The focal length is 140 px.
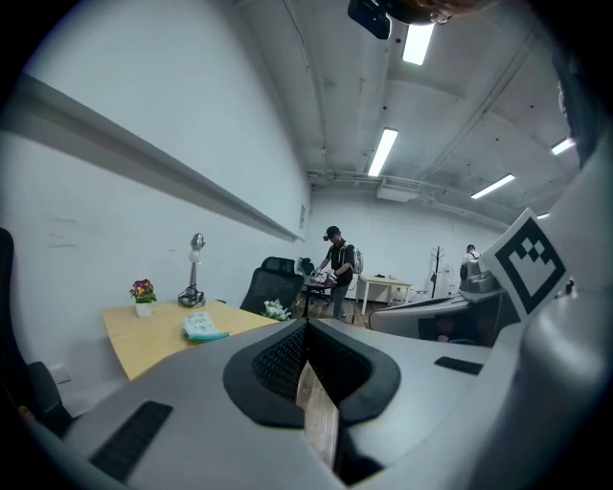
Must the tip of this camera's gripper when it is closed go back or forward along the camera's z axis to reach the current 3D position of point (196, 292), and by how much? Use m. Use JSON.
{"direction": "forward", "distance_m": 0.566}

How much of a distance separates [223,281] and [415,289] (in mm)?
4426

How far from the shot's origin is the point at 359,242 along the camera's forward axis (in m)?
3.797

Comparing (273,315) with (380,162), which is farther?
(380,162)

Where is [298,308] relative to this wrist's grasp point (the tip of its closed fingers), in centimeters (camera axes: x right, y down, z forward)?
(-14.6, 113.4, 249.3)

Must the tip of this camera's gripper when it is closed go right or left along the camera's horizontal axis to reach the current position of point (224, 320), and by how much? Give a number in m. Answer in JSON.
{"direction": "left", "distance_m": 0.385}

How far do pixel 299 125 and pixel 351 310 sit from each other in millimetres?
3758

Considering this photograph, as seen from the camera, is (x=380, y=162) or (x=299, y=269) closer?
(x=380, y=162)

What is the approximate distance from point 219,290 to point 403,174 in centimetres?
438.6

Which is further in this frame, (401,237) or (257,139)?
(401,237)

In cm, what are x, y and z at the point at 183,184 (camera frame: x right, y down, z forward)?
(-83.1, -42.2, 76.8)

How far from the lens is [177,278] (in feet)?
2.621

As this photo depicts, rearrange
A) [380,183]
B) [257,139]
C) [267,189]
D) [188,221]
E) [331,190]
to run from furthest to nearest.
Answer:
[331,190]
[380,183]
[267,189]
[257,139]
[188,221]

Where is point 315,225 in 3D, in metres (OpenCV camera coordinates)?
(0.281, -0.587, 4.069)

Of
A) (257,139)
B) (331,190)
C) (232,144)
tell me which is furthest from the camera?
(331,190)

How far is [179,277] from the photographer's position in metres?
0.814

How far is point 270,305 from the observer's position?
1.069 metres

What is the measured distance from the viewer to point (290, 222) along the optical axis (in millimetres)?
2660

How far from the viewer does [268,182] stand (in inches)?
65.28

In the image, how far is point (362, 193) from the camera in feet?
12.843

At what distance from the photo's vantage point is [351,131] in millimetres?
2124

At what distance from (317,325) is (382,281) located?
10.778 feet

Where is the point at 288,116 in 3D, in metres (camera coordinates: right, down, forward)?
(-0.271, -2.090, 1.857)

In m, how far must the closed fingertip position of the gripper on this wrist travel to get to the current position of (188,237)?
1.154

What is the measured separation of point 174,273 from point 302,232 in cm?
294.4

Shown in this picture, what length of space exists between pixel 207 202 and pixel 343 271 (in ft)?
5.959

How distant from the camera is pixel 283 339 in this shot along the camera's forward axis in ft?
0.252
